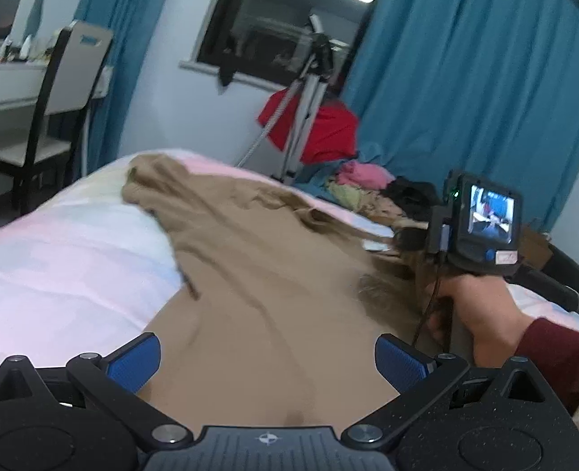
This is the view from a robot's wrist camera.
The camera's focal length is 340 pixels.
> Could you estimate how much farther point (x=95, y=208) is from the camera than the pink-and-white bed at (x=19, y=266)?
13.2 centimetres.
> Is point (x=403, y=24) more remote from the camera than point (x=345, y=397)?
Yep.
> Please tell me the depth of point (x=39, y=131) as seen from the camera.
86.3 centimetres.
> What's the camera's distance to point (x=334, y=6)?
149.1 centimetres.
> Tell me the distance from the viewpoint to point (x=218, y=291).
30.2 centimetres.
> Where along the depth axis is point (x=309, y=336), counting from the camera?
29.7 centimetres.
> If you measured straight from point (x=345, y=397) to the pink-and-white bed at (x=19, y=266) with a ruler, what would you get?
29.7 centimetres.
